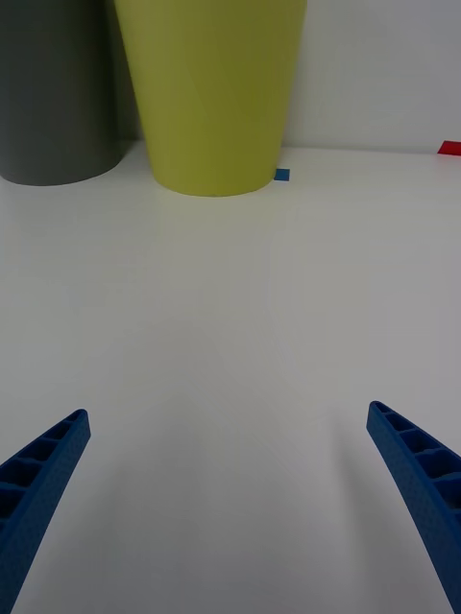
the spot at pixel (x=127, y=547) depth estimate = 0.165 meters.
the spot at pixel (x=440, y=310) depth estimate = 0.286 meters.
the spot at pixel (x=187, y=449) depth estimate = 0.200 meters.
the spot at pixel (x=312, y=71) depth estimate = 0.489 meters.
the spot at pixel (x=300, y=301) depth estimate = 0.292 meters.
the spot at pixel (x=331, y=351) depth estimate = 0.253 meters.
